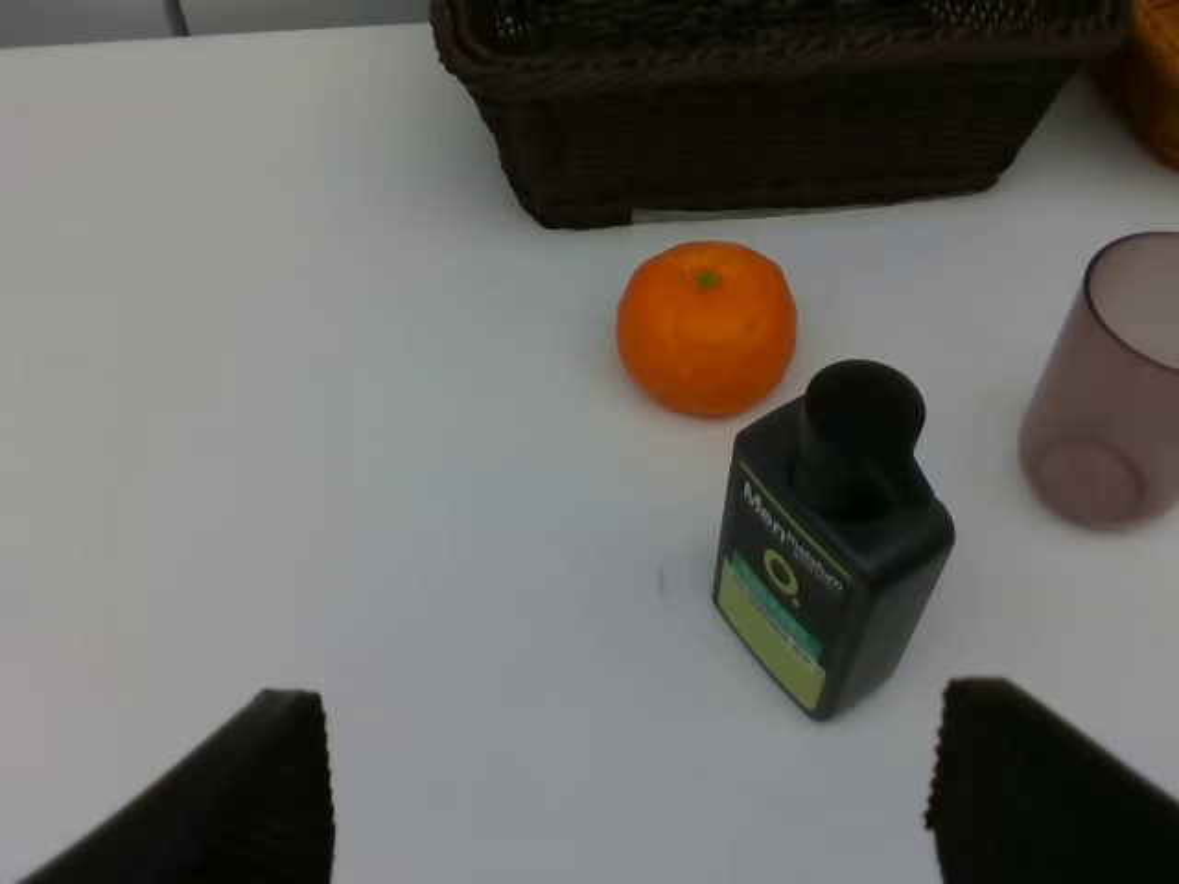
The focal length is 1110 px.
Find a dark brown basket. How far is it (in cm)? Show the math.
Location: (619, 105)
Edges: (481, 114), (1041, 114)
Apparent size = 1041 − 481 = 560 px
Actual size ≈ 25.0 cm
Depth = focal length × actual size ÷ apparent size = 1110 × 25.0 ÷ 560 = 49.6 cm
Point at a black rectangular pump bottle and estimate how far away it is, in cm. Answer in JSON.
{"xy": [837, 533], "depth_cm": 31.5}
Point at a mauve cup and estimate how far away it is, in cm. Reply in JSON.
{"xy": [1098, 437], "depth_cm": 39.1}
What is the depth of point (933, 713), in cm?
38.9
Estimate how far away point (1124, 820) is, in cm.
9.0
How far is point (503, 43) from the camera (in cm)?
58.1
